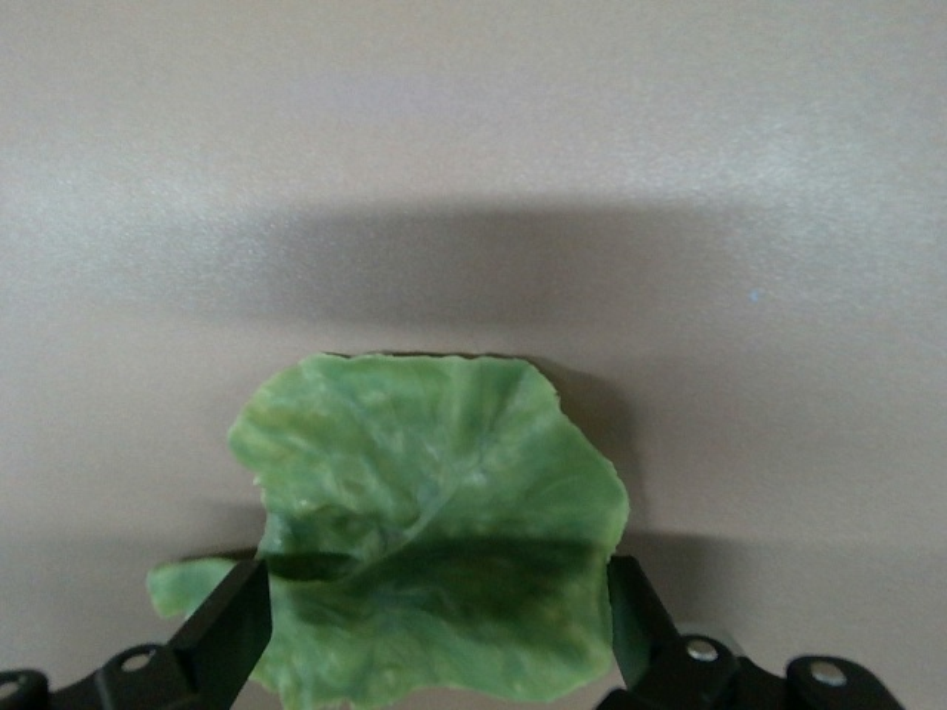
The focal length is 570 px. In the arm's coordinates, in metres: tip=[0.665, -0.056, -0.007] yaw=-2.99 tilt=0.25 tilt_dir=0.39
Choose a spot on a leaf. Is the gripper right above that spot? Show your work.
Leaf: at (429, 542)
Spot straight below the gripper: (439, 565)
Error right in the picture ≈ -0.002 m
Error up in the picture ≈ 0.009 m
Picture right, in the arm's axes = (cos(yaw), sin(yaw)) = (cos(-2.99), sin(-2.99)) = (-0.989, -0.151)
Picture up, in the arm's axes = (-sin(yaw), cos(yaw)) = (0.151, -0.989)
Move = error right × picture right + error up × picture up = -0.002 × (-0.989, -0.151) + 0.009 × (0.151, -0.989) = (0.003, -0.009) m
Goal = tip + move = (0.665, -0.056) + (0.003, -0.009) = (0.668, -0.065) m
Length of the move = √(0.003² + (-0.009)²) = 0.009 m
Lined up (within 0.02 m)? 0.009 < 0.02, so yes
